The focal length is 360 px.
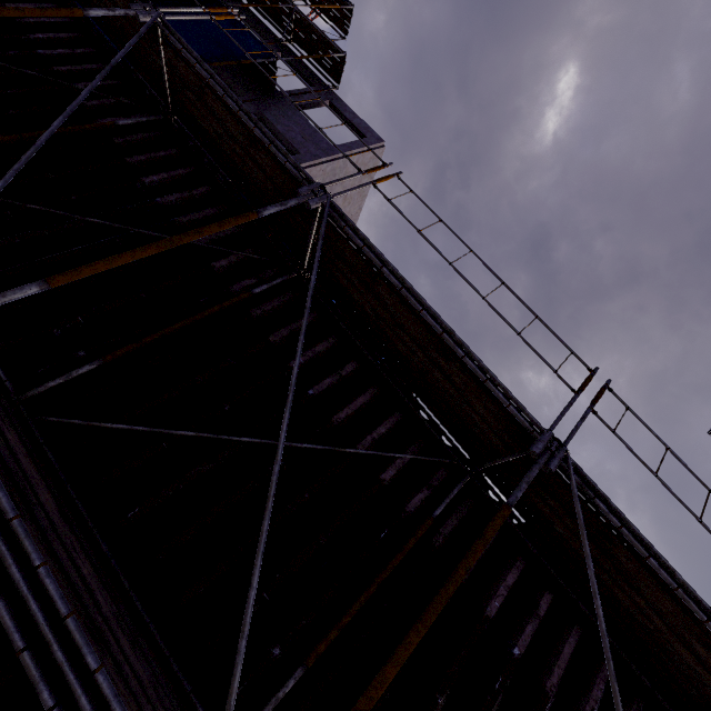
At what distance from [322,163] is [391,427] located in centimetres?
1413

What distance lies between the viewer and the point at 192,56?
17.1 feet

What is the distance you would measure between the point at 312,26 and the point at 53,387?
70.0 feet

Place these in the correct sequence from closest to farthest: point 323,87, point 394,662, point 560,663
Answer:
point 394,662 < point 560,663 < point 323,87

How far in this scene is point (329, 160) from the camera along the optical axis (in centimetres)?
1573

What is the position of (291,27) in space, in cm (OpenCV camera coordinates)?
(-330, -1698, 1839)

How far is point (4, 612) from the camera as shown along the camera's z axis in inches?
80.9

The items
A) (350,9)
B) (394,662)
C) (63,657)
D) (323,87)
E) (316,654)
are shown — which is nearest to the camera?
(63,657)

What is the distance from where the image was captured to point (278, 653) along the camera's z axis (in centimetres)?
358

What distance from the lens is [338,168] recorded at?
16.4m

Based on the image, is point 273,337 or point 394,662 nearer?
point 394,662

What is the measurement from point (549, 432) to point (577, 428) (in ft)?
1.46

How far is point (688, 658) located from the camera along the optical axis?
394 centimetres

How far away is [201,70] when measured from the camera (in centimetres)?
491

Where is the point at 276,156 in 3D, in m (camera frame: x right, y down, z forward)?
(-1.10, -2.75, 4.90)

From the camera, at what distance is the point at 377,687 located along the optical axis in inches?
93.9

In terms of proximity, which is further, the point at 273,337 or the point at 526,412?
the point at 273,337

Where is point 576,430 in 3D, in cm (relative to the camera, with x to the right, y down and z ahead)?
(244, 83, 394)

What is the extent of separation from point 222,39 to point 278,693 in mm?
19742

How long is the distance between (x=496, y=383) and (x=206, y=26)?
61.3 ft

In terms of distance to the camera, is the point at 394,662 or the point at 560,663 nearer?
the point at 394,662

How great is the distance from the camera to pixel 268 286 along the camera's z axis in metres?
5.42

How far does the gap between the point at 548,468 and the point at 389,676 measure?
233 cm
